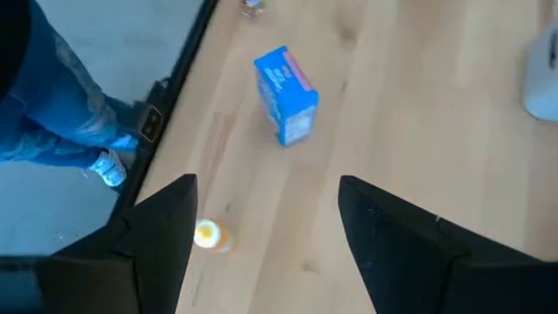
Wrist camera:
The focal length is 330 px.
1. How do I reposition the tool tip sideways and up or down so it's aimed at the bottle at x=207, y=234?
Left 4.5 centimetres; down 15.6 centimetres
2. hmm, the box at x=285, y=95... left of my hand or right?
Right
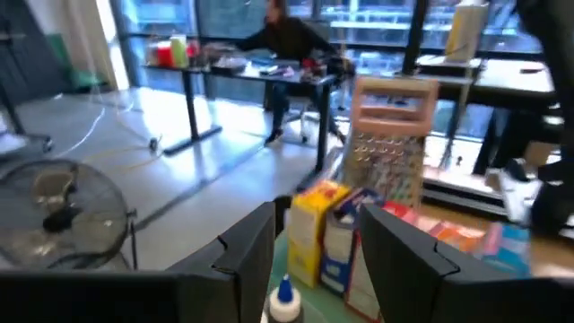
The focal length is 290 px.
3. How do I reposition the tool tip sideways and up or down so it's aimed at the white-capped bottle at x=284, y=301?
Left 1.5 centimetres; down 14.2 centimetres
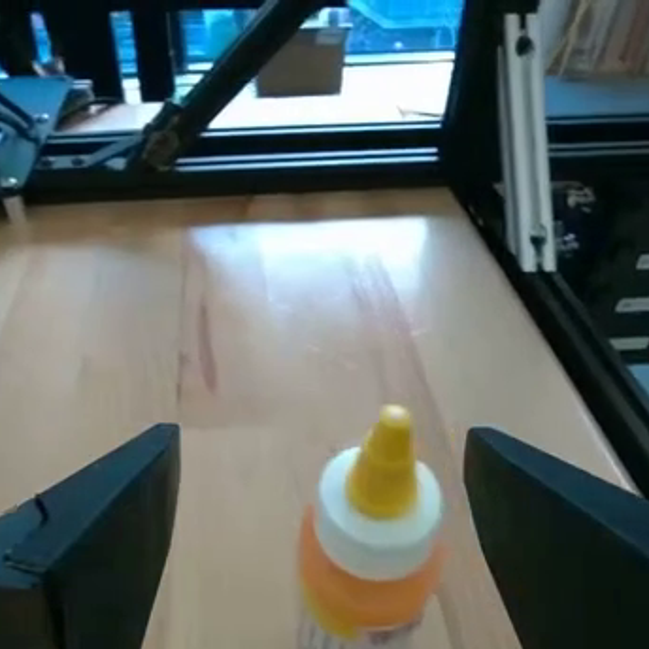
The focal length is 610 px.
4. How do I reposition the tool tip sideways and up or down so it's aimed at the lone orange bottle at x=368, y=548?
Right 1.2 centimetres; down 2.8 centimetres
